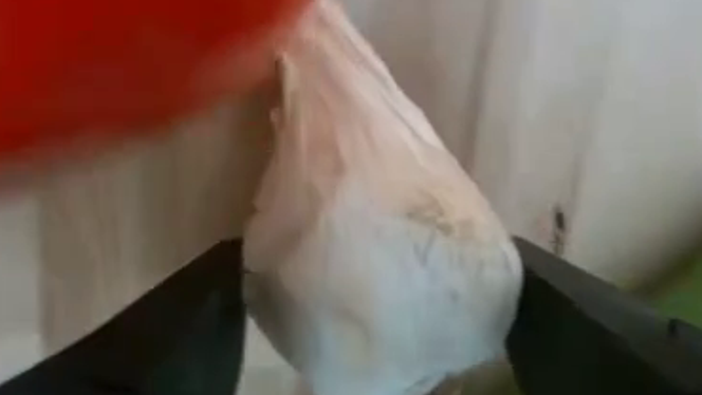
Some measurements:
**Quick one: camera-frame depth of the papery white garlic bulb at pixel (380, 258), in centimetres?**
It's about 8.5 cm away.

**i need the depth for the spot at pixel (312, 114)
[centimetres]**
Approximately 8.9 cm.

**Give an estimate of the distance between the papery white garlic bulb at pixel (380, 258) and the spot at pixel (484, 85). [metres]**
About 0.048 m, straight-line.

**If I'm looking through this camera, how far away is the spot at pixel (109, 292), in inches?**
Roughly 4.2 in from the viewpoint.

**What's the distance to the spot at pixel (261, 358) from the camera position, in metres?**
Estimated at 0.122 m.

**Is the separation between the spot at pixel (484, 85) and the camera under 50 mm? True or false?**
false

